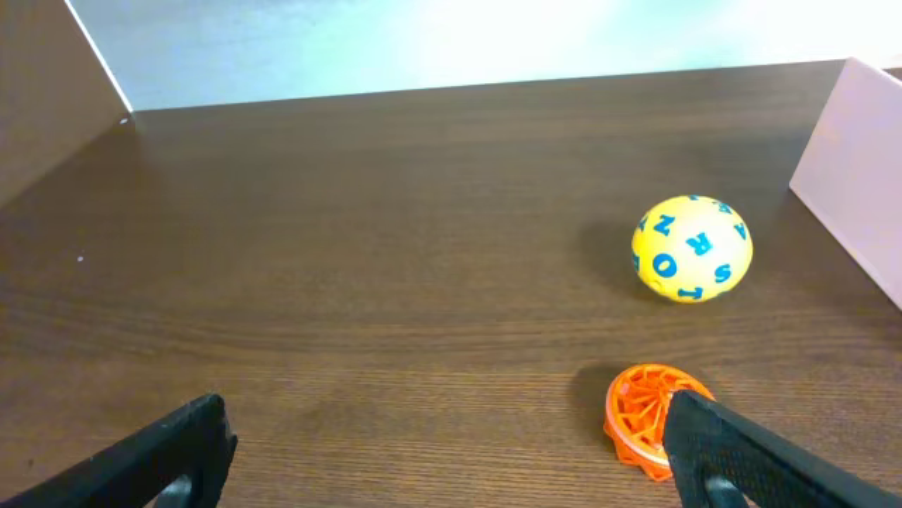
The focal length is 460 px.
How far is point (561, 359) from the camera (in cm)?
27.0
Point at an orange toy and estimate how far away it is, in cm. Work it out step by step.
Pixel: (646, 383)
Opposite edges: (624, 462), (673, 368)
Span in the image = sqrt((673 - 624)^2 + (462 - 368)^2) = 106 px
Real span ≈ 5.3 cm
Depth = focal length * real span / span in the image = 460 * 5.3 / 106 = 23.0 cm
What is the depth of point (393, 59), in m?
0.58
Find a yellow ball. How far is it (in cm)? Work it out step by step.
Pixel: (691, 239)
Opposite edges: (667, 200), (715, 297)
Span in the image = sqrt((715 - 667)^2 + (297 - 200)^2) = 108 px
Real span ≈ 6.3 cm
Depth = focal length * real span / span in the image = 460 * 6.3 / 108 = 26.8 cm
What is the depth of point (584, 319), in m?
0.29
